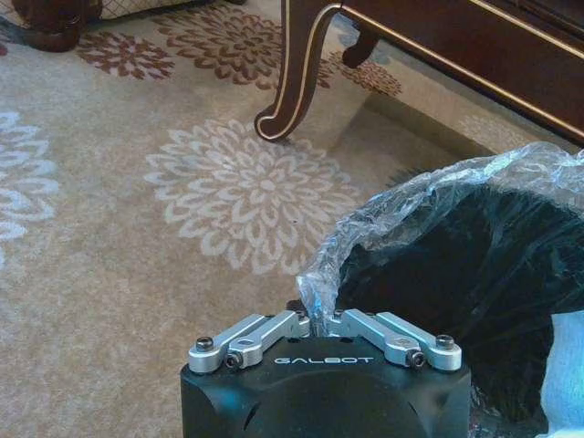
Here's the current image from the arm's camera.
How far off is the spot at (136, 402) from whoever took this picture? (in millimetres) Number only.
400
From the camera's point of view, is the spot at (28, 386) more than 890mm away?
nope
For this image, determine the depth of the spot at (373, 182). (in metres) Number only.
0.865
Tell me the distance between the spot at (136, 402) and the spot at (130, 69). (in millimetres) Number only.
741
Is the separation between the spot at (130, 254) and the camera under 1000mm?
yep
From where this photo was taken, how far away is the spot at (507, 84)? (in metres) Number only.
0.591
